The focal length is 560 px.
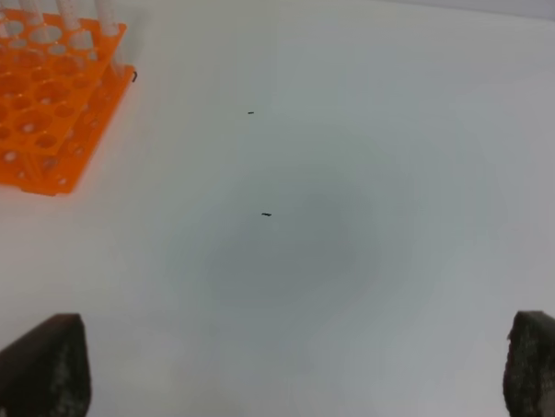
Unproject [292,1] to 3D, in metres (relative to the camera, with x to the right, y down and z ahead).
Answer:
(0.018, -0.246, 0.671)

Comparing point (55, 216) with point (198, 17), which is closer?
point (55, 216)

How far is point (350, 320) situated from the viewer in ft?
1.323

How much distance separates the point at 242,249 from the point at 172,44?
0.916 feet

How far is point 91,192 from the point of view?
0.469 m

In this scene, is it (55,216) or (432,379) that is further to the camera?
(55,216)

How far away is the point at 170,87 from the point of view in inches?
22.04

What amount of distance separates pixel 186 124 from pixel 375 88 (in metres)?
0.195

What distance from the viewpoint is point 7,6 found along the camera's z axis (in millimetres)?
509

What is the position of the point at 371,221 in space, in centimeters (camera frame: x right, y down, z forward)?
(7.8, 1.1, 46.2)

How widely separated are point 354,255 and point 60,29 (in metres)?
0.328

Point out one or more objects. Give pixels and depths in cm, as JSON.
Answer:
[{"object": "rack", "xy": [40, 115], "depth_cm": 44.9}]

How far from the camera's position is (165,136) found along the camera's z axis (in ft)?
1.693

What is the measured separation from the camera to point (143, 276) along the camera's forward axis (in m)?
0.420

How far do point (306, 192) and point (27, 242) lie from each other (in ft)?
0.739

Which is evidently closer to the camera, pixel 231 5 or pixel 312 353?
pixel 312 353

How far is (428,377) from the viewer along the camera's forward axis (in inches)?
14.92

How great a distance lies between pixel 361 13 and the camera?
0.661 metres
